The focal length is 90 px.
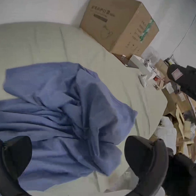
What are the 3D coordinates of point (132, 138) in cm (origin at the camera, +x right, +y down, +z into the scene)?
(3.9, 4.3, 9.0)

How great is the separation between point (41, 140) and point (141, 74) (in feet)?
2.699

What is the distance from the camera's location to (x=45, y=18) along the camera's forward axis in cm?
54.8

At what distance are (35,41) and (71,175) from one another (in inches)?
22.42

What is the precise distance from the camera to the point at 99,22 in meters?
0.646

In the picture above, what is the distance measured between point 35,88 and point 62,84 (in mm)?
82

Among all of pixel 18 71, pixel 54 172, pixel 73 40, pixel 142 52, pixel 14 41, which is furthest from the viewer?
pixel 142 52

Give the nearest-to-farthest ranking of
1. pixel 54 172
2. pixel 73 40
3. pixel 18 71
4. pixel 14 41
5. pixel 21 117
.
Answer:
pixel 54 172 < pixel 21 117 < pixel 18 71 < pixel 14 41 < pixel 73 40

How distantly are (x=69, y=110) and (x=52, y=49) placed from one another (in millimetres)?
329

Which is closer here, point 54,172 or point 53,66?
point 54,172

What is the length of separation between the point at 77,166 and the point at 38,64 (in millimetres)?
337

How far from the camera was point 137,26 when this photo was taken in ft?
1.759

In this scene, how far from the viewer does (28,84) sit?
20.0cm

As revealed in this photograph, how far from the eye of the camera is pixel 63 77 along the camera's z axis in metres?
0.271

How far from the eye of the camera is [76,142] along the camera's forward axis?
18.6cm

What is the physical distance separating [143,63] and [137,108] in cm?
62.7

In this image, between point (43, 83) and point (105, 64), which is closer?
point (43, 83)

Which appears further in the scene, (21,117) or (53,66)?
(53,66)

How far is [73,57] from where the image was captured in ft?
1.248

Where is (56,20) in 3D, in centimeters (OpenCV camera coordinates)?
(-38.0, -80.6, 63.5)

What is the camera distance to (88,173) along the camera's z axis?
16.1 centimetres

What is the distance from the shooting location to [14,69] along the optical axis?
20.0 centimetres

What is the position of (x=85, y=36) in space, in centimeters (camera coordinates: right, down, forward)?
(-8.4, -54.1, 67.8)
